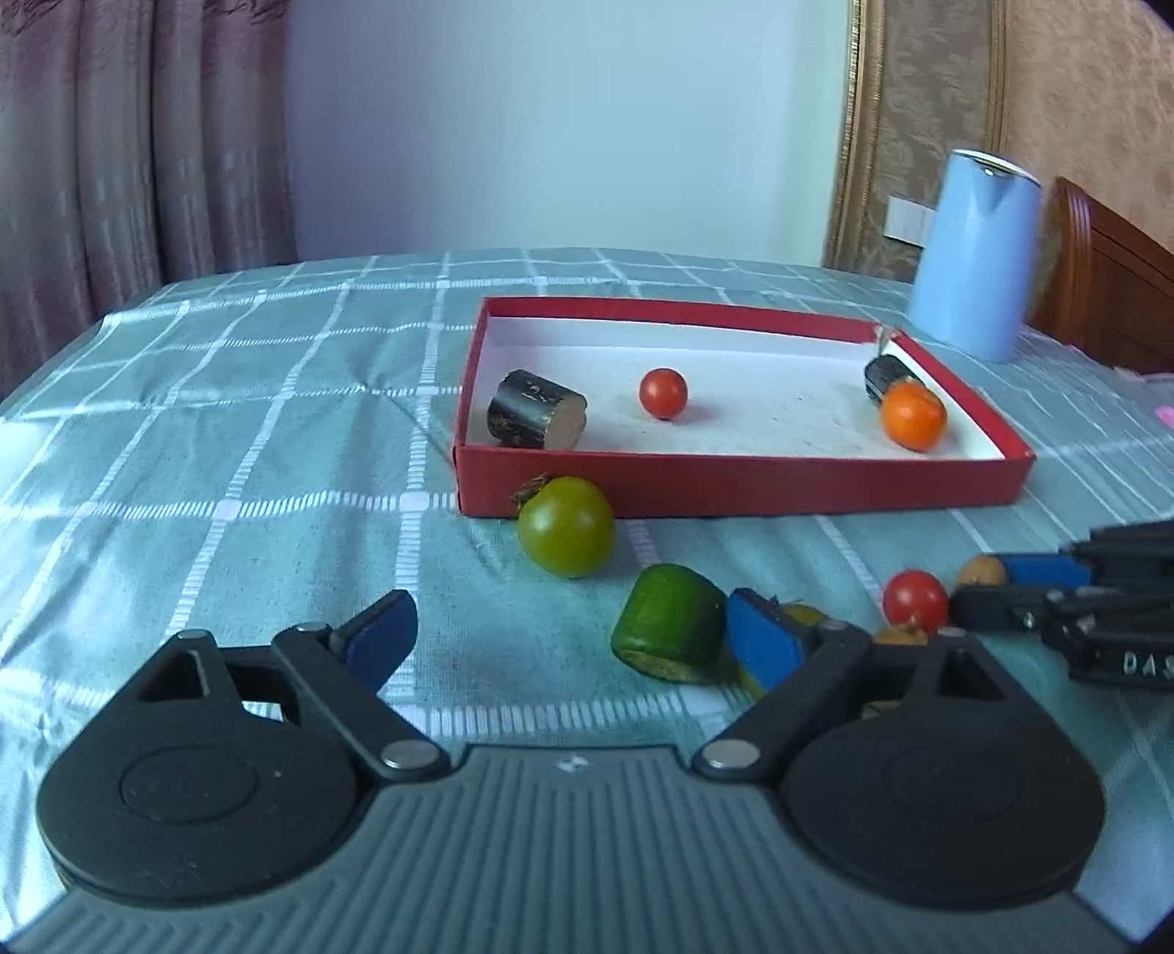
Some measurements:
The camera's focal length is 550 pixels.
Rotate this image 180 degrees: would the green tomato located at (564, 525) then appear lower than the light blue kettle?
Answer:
no
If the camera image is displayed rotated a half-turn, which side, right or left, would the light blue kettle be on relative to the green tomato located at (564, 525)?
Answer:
left
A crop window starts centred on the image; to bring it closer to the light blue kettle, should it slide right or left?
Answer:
right
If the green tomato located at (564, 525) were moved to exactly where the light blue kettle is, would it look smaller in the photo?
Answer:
yes
